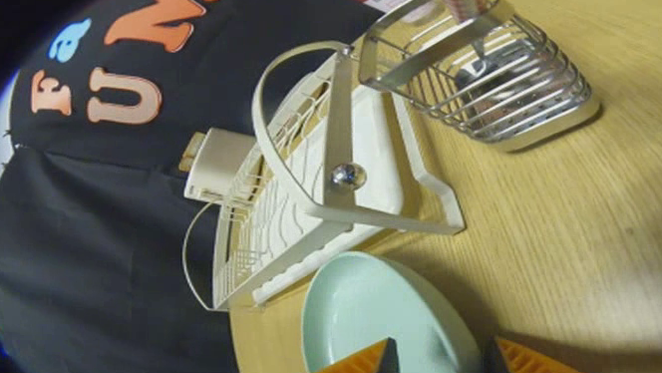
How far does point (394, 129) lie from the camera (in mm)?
271

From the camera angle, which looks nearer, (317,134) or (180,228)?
(317,134)

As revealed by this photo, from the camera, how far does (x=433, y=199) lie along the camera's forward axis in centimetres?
20.7

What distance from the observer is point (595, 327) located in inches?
3.72

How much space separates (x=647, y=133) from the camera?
92 millimetres

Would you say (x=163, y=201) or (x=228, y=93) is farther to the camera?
(x=163, y=201)

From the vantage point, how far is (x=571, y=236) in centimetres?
11.7

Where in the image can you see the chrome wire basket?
(494, 81)

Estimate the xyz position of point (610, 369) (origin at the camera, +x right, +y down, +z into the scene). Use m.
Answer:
(0.117, 0.091, 0.080)

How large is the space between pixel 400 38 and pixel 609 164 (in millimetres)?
311

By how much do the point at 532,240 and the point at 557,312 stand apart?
0.144 ft

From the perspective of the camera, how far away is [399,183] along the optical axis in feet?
0.771

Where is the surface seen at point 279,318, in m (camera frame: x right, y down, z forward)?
(-0.079, 0.196, 0.404)

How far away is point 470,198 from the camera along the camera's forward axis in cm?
17.9

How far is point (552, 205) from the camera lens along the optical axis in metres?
0.130

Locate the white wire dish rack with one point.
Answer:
(324, 171)

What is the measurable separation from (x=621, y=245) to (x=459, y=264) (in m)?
0.097

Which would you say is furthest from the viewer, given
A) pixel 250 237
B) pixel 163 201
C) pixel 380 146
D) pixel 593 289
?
pixel 163 201

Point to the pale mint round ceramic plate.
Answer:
(423, 347)

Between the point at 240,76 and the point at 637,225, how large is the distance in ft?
2.697
